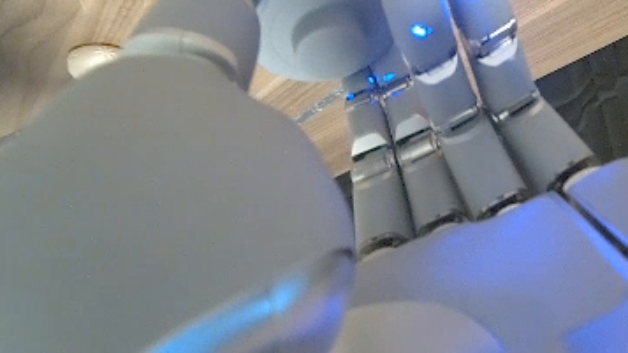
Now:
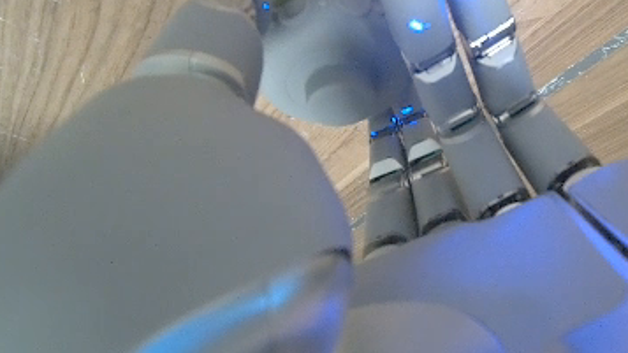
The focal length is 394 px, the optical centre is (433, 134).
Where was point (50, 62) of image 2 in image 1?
out of view
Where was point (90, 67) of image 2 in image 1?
out of view
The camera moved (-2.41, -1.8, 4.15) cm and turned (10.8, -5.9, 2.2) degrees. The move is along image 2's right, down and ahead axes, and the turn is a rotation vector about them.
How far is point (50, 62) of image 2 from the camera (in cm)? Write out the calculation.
Match in image 1: out of view, so can't triangulate
Depth by eye ≈ 22.1 cm
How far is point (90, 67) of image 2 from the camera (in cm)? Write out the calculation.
Match in image 1: out of view, so can't triangulate
Depth by eye ≈ 22.9 cm
